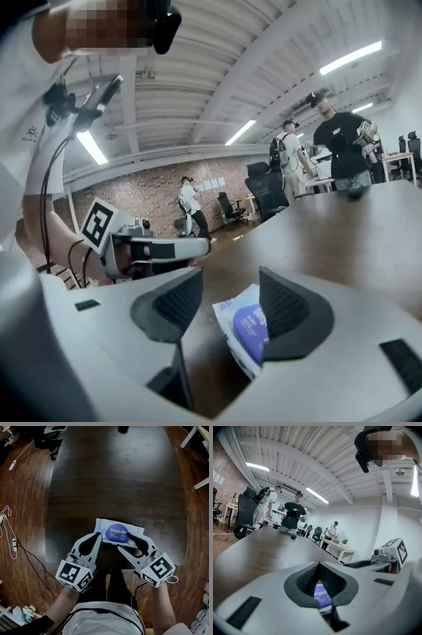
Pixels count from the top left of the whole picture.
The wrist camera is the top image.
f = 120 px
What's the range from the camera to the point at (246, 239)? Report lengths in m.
0.53
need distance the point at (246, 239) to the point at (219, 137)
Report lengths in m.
4.31
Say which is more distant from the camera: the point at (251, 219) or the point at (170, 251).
point at (251, 219)
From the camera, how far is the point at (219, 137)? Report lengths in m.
3.91
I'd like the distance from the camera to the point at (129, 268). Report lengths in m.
0.16
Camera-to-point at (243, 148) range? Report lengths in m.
4.54
